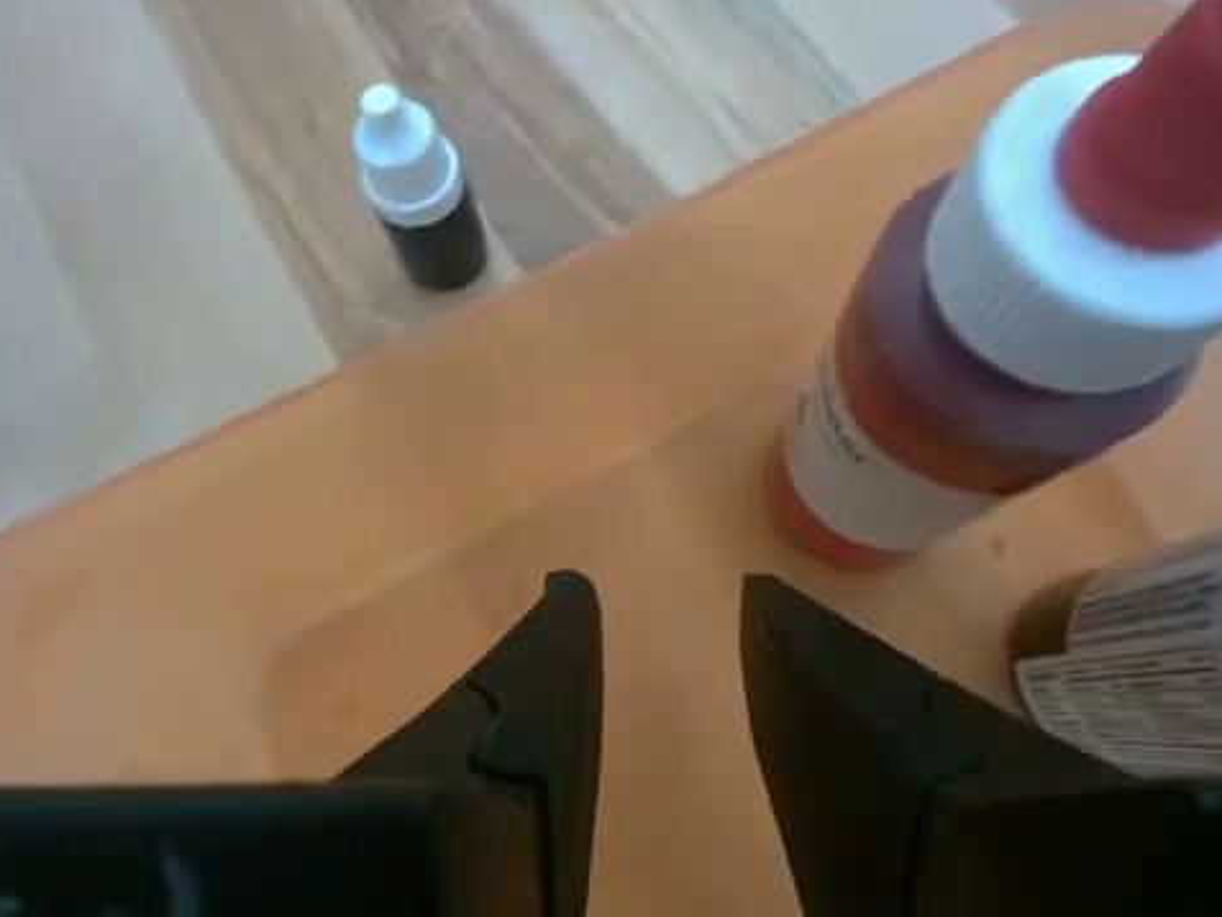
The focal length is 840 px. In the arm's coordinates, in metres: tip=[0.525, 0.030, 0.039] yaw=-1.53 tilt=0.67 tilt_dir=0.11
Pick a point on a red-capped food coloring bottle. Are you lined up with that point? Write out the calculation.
Red-capped food coloring bottle: pixel (1000, 354)
Going straight down, the gripper lands at: (664, 641)
Offset right in the picture ~ 0.030 m
Offset up in the picture ~ 0.019 m
Picture right, in the arm's axes = (cos(yaw), sin(yaw)) = (cos(-1.53), sin(-1.53)) = (0.041, -0.999)
Picture up, in the arm's axes = (-sin(yaw), cos(yaw)) = (0.999, 0.041)
Move = offset right * picture right + offset up * picture up = 0.030 * (0.041, -0.999) + 0.019 * (0.999, 0.041) = (0.020, -0.029) m
New position = tip + move = (0.525, 0.030) + (0.020, -0.029) = (0.545, 0.001) m
Distance to move = sqrt(0.020**2 + (-0.029)**2) = 0.035 m
Lined up (within 0.02 m)? 0.035 >= 0.02, so no
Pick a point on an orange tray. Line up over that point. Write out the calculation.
Orange tray: pixel (283, 585)
Going straight down, the gripper lands at: (664, 641)
Offset right in the picture ~ -0.074 m
Offset up in the picture ~ 0.011 m
Picture right, in the arm's axes = (cos(yaw), sin(yaw)) = (cos(-1.53), sin(-1.53)) = (0.041, -0.999)
Picture up, in the arm's axes = (-sin(yaw), cos(yaw)) = (0.999, 0.041)
Move = offset right * picture right + offset up * picture up = -0.074 * (0.041, -0.999) + 0.011 * (0.999, 0.041) = (0.008, 0.074) m
New position = tip + move = (0.525, 0.030) + (0.008, 0.074) = (0.533, 0.104) m
Distance to move = sqrt(0.008**2 + 0.074**2) = 0.074 m
Lined up already (within 0.02 m)? 0.074 >= 0.02, so no
